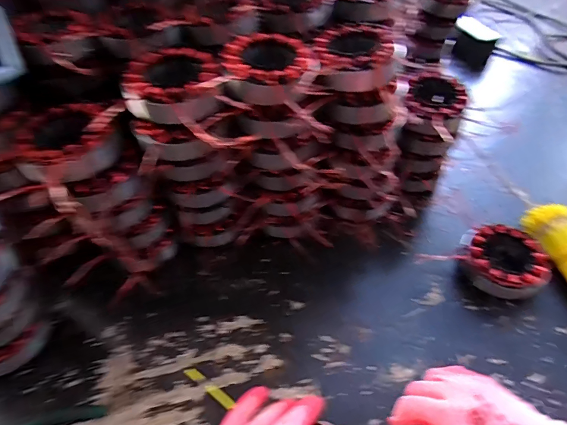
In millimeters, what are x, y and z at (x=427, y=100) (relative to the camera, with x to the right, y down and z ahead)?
(165, -130, 428)

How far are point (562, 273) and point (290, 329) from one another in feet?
1.065

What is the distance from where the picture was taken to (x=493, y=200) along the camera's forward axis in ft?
1.709

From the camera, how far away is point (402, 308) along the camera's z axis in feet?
1.404

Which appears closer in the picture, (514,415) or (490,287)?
(514,415)

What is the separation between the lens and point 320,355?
388mm

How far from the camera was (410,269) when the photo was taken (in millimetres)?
465

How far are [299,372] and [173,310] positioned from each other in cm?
15.8

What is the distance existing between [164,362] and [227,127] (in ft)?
0.821

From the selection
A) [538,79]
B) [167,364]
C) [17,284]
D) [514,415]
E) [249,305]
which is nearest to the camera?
[514,415]

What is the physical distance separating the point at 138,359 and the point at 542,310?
0.446m

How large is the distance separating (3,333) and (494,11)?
3.862 ft

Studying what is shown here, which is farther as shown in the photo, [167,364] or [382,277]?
[382,277]

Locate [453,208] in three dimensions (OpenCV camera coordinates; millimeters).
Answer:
(237, -5, 519)

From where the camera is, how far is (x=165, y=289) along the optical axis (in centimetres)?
43.5

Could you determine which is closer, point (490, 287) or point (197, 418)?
point (197, 418)

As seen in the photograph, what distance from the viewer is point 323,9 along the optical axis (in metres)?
0.453

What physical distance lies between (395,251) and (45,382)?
0.413 m

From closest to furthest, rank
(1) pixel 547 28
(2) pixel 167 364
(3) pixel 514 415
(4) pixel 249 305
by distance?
(3) pixel 514 415 → (2) pixel 167 364 → (4) pixel 249 305 → (1) pixel 547 28

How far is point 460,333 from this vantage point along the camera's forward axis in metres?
0.405

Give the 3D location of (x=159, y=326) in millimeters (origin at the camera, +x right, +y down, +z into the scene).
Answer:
(-137, 127, 411)

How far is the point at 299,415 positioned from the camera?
29.5cm

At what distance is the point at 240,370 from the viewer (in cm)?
37.6
